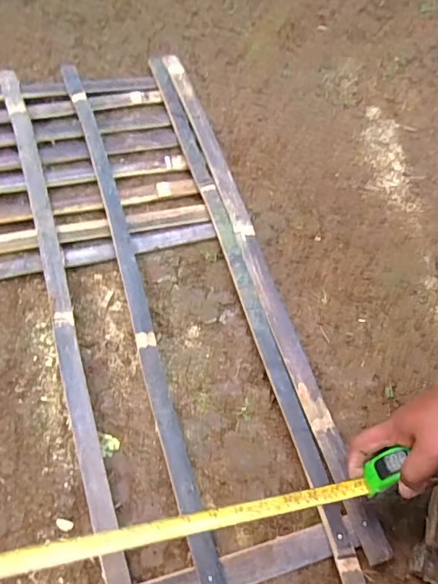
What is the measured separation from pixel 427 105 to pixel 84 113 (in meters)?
0.607

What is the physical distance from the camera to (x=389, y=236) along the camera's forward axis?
0.762m

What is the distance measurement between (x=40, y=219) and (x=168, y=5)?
60.5 centimetres

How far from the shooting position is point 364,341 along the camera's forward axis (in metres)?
0.651

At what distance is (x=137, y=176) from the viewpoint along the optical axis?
0.786 metres

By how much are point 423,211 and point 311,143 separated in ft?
0.709

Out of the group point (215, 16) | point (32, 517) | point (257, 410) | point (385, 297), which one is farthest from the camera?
point (215, 16)

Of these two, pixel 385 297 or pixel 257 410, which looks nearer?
pixel 257 410

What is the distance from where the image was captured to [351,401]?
23.60 inches

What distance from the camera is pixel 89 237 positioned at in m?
0.705

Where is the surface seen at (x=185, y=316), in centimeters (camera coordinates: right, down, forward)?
(-4.5, 4.0, 64.5)

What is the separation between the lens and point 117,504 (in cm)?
49.8

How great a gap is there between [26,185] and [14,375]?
0.991 ft

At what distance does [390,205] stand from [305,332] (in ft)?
0.923

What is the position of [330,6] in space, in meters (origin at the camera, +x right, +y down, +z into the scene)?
(0.221, -0.556, 1.093)

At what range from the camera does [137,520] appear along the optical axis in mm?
491

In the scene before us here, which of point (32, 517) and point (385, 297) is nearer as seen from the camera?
point (32, 517)

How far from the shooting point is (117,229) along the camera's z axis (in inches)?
27.01

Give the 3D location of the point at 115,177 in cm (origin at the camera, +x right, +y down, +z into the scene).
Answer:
(-16.1, -16.6, 78.3)

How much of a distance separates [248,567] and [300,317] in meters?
0.331

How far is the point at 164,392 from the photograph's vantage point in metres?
0.556

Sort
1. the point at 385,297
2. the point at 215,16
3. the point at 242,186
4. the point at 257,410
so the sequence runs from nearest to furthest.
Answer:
the point at 257,410
the point at 385,297
the point at 242,186
the point at 215,16
